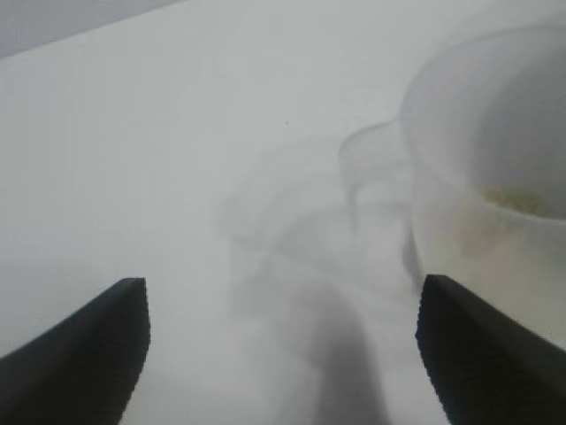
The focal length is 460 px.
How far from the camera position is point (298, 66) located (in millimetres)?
285

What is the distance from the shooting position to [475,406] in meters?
0.094

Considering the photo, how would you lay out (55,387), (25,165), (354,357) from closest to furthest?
(55,387) → (354,357) → (25,165)

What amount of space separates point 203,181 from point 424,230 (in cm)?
11.5

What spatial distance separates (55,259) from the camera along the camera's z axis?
230mm

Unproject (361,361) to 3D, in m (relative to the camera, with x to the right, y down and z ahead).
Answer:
(0.026, 0.058, 0.165)

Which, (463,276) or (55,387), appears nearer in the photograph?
(55,387)

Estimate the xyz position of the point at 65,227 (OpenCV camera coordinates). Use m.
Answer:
(-0.117, 0.014, 0.242)

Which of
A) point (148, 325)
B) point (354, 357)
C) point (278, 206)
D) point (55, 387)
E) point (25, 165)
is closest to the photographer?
point (55, 387)

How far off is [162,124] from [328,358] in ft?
0.583

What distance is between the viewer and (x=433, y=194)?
0.203 metres

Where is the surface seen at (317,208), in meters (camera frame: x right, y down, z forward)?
(0.013, 0.004, 0.213)

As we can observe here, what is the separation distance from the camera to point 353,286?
0.184 m

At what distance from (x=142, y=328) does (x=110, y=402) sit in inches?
0.82

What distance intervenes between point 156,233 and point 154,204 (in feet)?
0.062

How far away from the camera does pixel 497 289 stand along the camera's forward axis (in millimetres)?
170

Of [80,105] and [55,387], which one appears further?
[80,105]

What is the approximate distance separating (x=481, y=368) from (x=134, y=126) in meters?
0.248

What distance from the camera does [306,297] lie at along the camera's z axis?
18.6 centimetres

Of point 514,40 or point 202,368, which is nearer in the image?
point 202,368

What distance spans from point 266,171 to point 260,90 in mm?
68

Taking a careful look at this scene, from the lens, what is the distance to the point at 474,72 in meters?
0.245

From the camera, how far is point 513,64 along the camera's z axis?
0.240m
